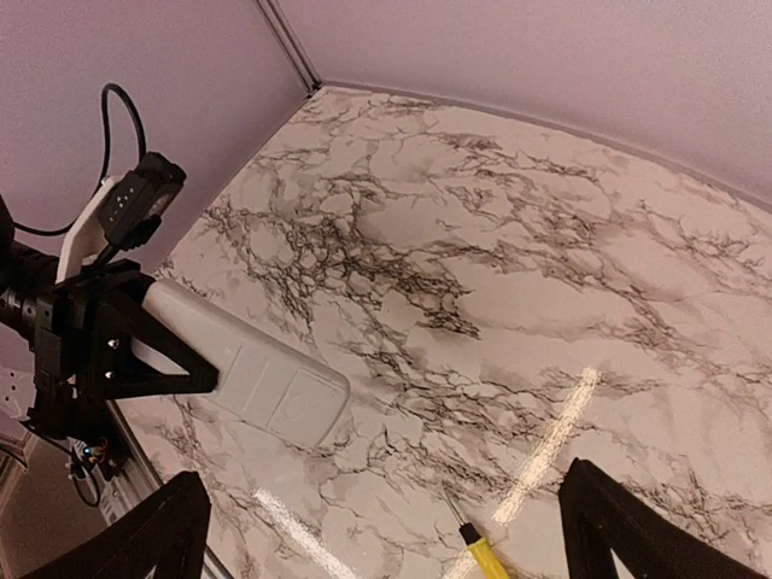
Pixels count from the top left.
After a 24 cm push forward along its pointing axis, is the end effector still shy of the screwdriver @ (475, 542)?
a) Yes
b) No
Answer: b
How far is the screwdriver @ (475, 542) from the tool's pointing line, up or down, in the wrist camera image?
a) down by 25.1 cm
b) up by 25.1 cm
Answer: a
What lateral offset do the fingertips have to make up to be aligned with the screwdriver @ (475, 542)?
a) left by 8.5 cm
b) right by 8.5 cm
Answer: b
